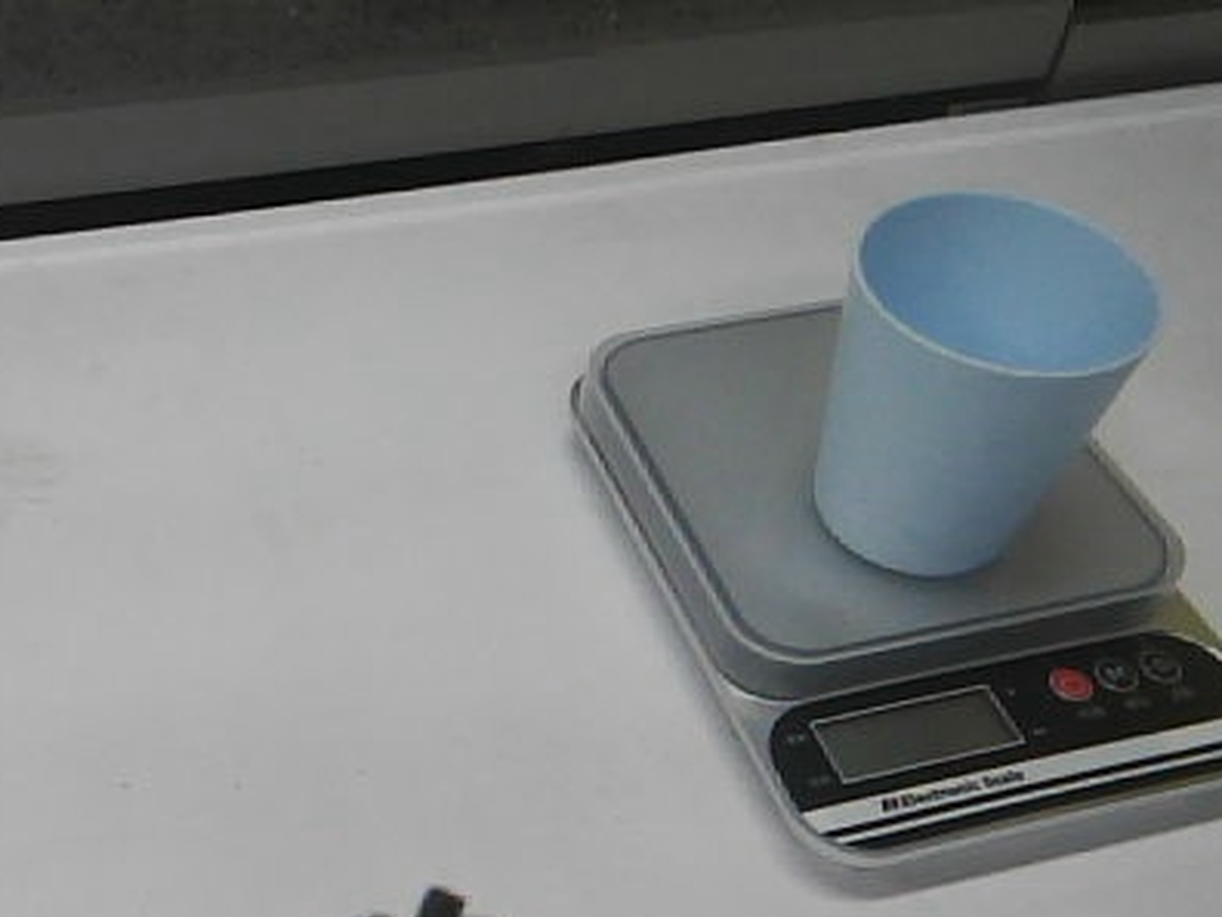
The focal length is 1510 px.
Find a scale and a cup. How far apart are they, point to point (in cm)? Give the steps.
Scale: pixel (1038, 702), depth ~ 42.3 cm
Cup: pixel (998, 322), depth ~ 41.9 cm
Offset in the image plane ~ 10.5 cm
Depth offset = 42.3 - 41.9 = 0.4 cm
Total distance = sqrt(offset in the image plane**2 + depth offset**2) = sqrt(10.5**2 + 0.4**2) = 10.5 cm
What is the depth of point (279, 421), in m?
0.523
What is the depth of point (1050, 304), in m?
0.409
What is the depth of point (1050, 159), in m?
0.646
